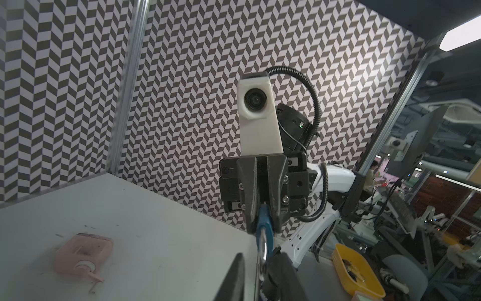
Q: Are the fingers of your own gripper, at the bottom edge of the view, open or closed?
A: I can't tell for sure
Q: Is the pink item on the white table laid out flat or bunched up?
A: The pink item is bunched up.
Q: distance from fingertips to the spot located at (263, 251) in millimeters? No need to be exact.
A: It measures 6mm.
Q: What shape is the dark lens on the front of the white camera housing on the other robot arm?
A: Round
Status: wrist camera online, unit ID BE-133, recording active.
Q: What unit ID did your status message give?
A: BE-133
